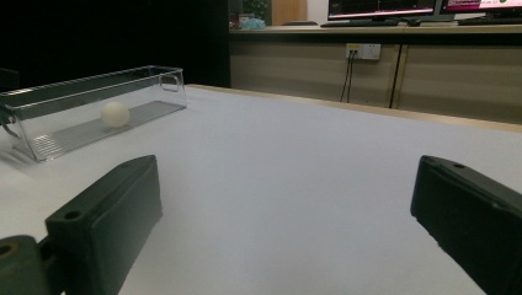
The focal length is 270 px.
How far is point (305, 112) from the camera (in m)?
0.455
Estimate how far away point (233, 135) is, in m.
0.384
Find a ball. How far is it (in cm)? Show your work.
Location: (115, 111)
Edge pixels: (101, 114), (129, 114)
Size in pixels = 129 − 101 = 28 px
Physical size ≈ 4.0 cm
Distance = focal length × physical size ÷ size in pixels = 270 × 4.0 ÷ 28 = 38.6 cm
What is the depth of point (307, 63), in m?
1.621
